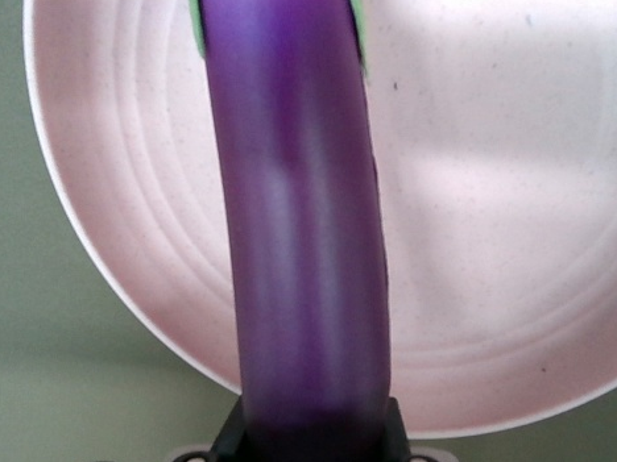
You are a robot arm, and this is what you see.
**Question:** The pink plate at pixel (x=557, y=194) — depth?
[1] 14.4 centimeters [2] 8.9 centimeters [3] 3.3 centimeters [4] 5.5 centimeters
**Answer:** [1]

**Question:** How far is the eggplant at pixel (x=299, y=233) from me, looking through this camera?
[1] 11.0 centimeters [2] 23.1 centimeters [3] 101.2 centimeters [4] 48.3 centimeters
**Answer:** [1]

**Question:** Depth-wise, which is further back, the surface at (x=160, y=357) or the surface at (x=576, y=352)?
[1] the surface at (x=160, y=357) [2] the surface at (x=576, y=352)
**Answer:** [1]

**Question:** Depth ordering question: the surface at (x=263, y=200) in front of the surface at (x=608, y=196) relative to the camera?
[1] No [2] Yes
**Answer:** [2]

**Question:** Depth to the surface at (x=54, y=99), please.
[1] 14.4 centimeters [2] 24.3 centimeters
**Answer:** [1]

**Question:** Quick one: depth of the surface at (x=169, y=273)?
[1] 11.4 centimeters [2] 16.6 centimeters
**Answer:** [2]

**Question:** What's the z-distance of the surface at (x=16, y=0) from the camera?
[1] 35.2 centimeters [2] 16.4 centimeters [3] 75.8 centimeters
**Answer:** [2]

